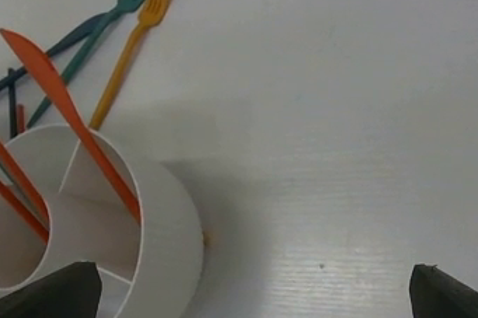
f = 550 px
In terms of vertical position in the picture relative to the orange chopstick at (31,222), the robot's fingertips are further down.
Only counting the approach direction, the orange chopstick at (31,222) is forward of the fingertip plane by 12.1 cm.
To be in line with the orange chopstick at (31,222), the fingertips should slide 13.9 cm left.
